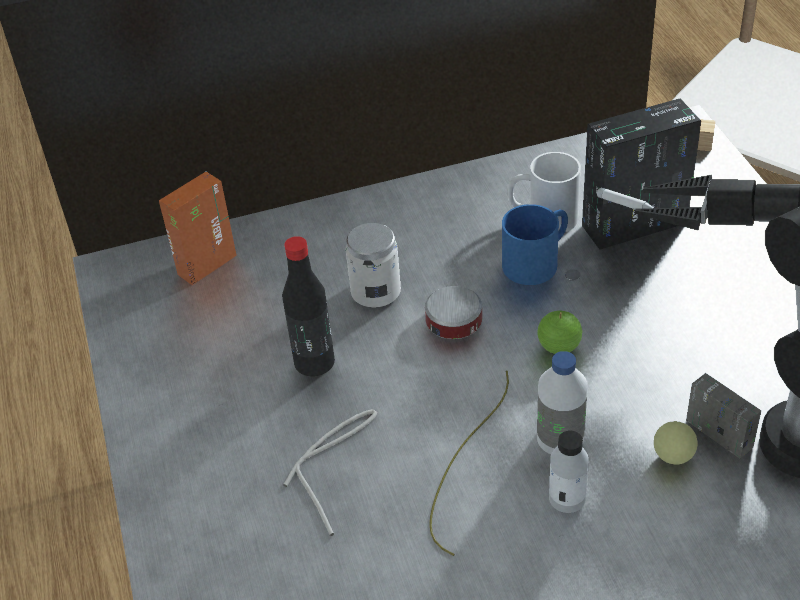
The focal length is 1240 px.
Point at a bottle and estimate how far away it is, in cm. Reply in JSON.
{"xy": [306, 313], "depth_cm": 170.2}
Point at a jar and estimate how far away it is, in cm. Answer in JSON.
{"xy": [373, 265], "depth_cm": 181.7}
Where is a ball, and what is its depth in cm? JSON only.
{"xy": [675, 442], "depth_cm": 160.3}
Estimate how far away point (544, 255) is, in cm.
186.3
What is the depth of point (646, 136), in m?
1.819
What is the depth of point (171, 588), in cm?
155.0
